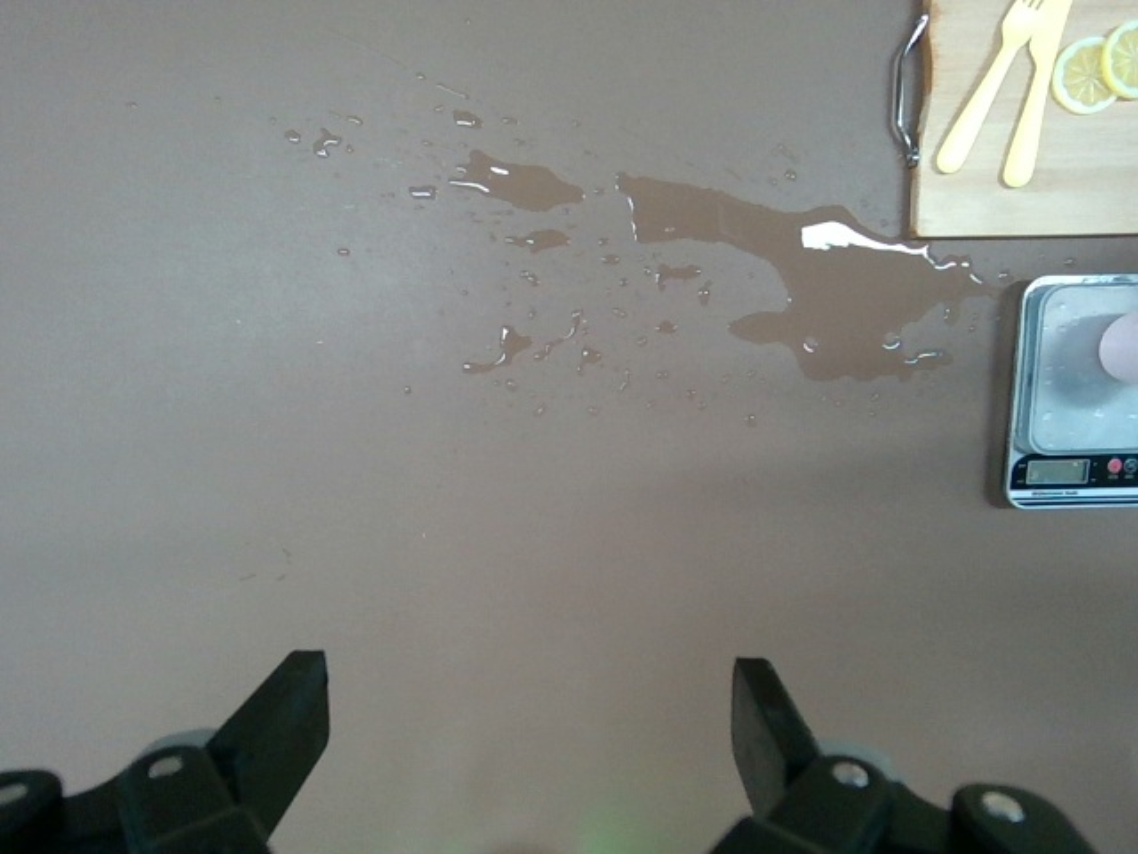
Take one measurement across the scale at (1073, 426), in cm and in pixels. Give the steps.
True size ≈ 20.0 cm
Opposite edges: (1071, 276), (1071, 506)
Size in pixels = 506 - 276 = 230 px
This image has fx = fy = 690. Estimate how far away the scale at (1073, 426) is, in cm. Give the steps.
Depth = focal length · true size / size in pixels = 690 · 20.0 / 230 = 60.0 cm
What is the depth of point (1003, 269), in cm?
59.3
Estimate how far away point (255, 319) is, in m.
0.595
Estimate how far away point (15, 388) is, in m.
0.601
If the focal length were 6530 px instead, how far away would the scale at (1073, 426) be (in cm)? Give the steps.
Depth = focal length · true size / size in pixels = 6530 · 20.0 / 230 = 567.8 cm
